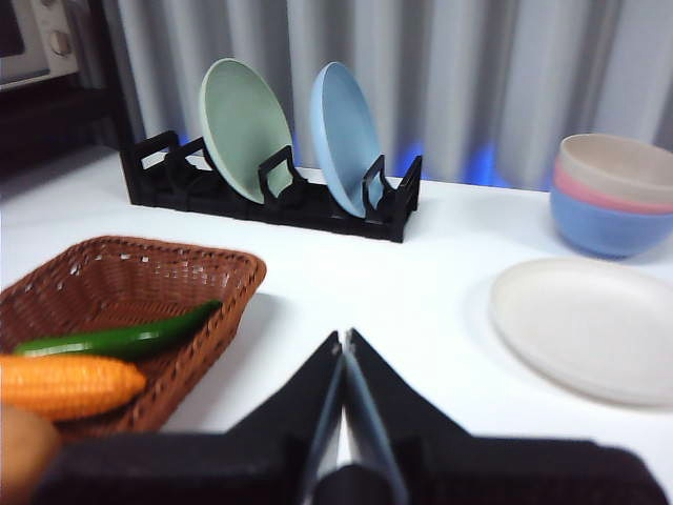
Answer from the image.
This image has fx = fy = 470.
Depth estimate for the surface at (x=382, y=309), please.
48.0cm
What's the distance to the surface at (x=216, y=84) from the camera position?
60.9cm
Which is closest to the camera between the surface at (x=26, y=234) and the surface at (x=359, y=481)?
the surface at (x=359, y=481)
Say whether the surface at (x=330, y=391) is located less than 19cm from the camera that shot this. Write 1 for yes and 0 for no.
1
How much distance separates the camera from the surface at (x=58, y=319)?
41.9cm
